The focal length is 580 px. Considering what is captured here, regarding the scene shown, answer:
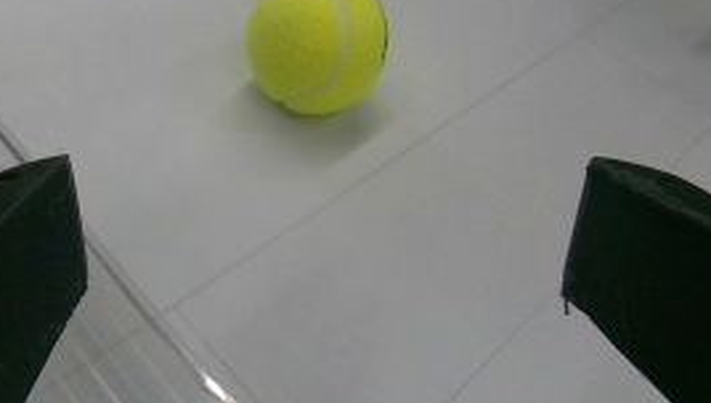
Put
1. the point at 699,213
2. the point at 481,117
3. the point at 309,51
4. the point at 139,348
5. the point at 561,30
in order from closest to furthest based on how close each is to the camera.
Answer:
the point at 699,213, the point at 139,348, the point at 309,51, the point at 481,117, the point at 561,30

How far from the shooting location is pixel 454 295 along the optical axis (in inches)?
9.32

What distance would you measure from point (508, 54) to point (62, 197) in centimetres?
31.3

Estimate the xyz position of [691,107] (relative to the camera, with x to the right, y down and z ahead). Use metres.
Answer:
(0.191, -0.053, 0.357)

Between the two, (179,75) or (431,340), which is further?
(179,75)

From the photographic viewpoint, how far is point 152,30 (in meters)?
0.309

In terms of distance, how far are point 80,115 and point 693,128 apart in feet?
1.066

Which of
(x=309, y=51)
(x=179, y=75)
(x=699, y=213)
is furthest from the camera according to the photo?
(x=179, y=75)

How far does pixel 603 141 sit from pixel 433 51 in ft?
0.341

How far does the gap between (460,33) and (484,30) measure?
17mm

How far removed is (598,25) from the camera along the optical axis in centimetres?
39.7

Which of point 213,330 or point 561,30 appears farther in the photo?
point 561,30

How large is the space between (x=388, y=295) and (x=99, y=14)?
224 mm

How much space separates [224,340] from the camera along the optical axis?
0.662 feet

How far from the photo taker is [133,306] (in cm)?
20.3

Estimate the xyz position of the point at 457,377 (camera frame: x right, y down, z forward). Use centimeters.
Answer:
(3.7, 6.5, 21.3)

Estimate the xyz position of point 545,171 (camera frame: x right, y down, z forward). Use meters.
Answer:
(0.092, -0.014, 0.297)

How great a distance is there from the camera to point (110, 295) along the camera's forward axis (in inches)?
8.00

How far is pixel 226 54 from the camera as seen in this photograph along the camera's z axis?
307 mm

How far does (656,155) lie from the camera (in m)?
0.322

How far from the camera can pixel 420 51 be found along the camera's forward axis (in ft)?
1.118

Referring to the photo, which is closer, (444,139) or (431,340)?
(431,340)

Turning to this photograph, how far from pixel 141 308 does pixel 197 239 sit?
37 mm
